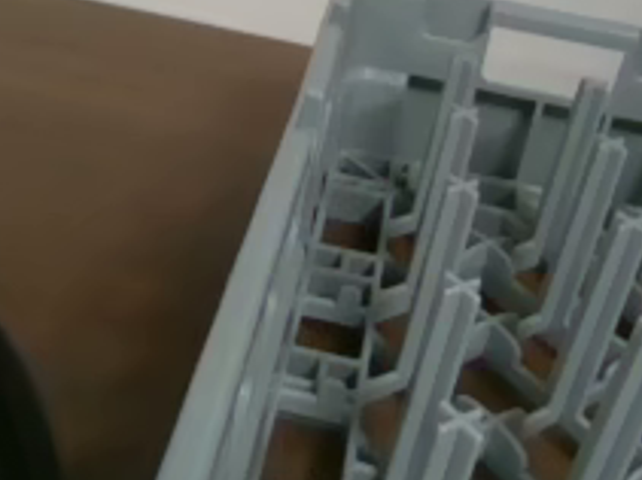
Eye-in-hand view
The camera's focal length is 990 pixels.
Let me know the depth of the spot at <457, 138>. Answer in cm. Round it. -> 40 cm from the camera.
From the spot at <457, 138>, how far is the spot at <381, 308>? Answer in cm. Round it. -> The distance is about 8 cm.
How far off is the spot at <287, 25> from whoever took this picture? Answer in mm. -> The camera is 625 mm from the spot at <287, 25>.
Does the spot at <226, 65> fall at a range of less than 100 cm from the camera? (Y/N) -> Y
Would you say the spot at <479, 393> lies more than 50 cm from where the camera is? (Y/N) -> N
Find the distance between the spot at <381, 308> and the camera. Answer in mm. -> 394 mm from the camera.
